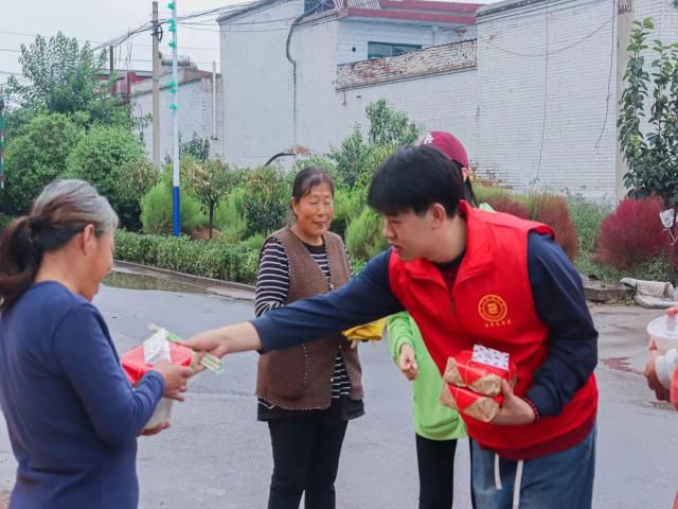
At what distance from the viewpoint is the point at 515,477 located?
9.92ft

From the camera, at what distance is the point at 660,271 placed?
14648 mm

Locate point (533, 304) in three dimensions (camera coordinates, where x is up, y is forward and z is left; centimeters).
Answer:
(-14, 277, -56)

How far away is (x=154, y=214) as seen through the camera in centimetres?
2427

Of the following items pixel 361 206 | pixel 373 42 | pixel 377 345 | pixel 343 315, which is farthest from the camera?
pixel 373 42

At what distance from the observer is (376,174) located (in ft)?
9.39

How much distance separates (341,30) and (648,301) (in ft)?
60.3

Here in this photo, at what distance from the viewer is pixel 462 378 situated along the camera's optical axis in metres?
2.65

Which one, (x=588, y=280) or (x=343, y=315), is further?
(x=588, y=280)

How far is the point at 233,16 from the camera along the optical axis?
35.0 metres

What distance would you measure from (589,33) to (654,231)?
7206 millimetres

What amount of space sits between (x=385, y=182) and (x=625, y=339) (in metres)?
9.18

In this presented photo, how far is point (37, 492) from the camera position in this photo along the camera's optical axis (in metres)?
2.67

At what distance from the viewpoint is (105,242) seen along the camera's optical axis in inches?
110

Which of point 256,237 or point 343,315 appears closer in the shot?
point 343,315

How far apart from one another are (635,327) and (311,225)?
348 inches

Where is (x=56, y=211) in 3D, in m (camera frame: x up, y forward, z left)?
(0.12, 2.74, 0.80)

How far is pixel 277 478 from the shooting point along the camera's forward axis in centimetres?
413

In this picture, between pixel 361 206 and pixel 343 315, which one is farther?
pixel 361 206

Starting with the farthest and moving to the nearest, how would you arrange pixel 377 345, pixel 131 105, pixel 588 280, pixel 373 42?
1. pixel 131 105
2. pixel 373 42
3. pixel 588 280
4. pixel 377 345

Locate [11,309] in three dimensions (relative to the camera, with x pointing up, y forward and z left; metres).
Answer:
(-0.15, 2.68, 0.91)

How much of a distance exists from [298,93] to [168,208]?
8958 mm

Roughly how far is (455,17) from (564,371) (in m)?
30.0
